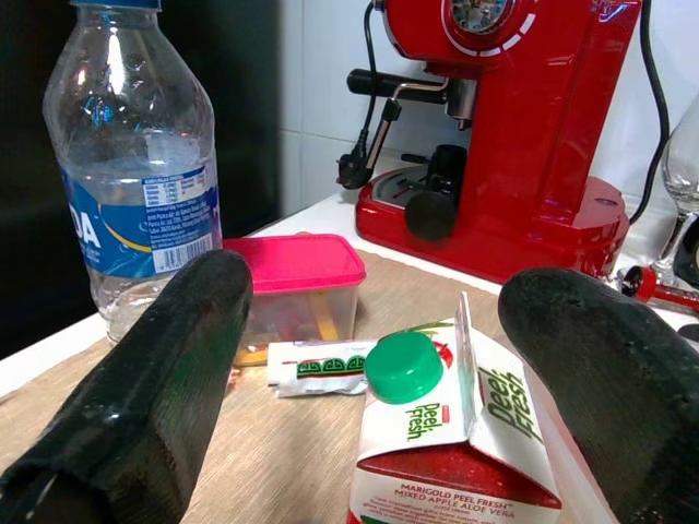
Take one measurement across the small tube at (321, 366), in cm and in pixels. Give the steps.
Real size ≈ 3.0 cm
Edges: (321, 341), (322, 394)
Apparent size = √((322 - 321)² + (394 - 341)²) = 53 px
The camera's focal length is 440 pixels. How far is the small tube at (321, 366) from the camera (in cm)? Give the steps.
Depth = focal length · real size / apparent size = 440 · 3.0 / 53 = 24.9 cm
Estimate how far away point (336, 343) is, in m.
0.265
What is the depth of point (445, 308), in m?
0.368
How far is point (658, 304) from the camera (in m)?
0.384
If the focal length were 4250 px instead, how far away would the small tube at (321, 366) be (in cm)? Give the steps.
Depth = focal length · real size / apparent size = 4250 · 3.0 / 53 = 240.6 cm
